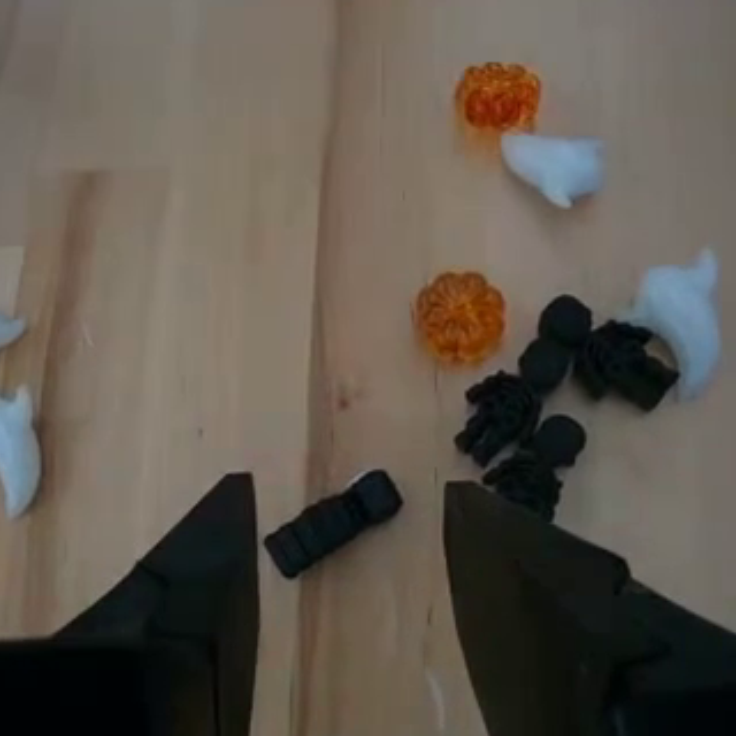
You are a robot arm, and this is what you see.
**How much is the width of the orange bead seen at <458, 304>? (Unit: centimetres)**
2.3 cm.

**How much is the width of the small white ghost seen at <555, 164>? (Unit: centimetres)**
1.6 cm.

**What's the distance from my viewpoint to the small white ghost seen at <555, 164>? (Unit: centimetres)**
19.2 cm.

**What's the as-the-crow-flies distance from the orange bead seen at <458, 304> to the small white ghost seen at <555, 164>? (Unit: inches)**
1.8 in.

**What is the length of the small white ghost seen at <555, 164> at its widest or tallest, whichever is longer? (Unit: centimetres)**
2.3 cm.

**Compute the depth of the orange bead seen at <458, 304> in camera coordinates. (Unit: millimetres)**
189 mm.

